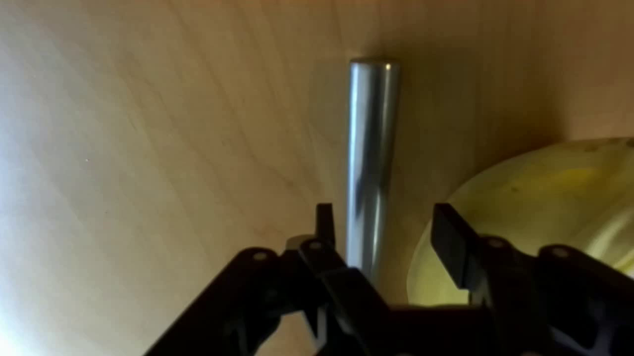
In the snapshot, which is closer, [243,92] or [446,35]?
[446,35]

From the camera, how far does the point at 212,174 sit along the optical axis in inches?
7.88

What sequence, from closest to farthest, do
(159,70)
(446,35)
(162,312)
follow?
(446,35), (159,70), (162,312)

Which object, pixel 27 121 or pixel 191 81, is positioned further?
pixel 27 121

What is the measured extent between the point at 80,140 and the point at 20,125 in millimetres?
33

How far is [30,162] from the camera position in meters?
0.21

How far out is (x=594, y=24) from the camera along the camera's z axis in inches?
5.69

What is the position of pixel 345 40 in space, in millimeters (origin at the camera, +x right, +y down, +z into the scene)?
(12, -60, 155)

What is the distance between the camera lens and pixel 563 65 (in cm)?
15.3

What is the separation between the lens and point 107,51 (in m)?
0.17

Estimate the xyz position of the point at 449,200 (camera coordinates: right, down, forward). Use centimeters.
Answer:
(6.7, 1.1, 18.6)

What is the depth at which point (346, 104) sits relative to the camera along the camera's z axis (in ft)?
0.56

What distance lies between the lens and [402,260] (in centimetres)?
22.1

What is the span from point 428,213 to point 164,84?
0.496 ft

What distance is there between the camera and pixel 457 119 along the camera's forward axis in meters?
0.17

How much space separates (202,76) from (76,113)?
75mm

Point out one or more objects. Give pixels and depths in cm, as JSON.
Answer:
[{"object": "spatula", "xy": [370, 168], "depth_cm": 16.4}]

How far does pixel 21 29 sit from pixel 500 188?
229mm
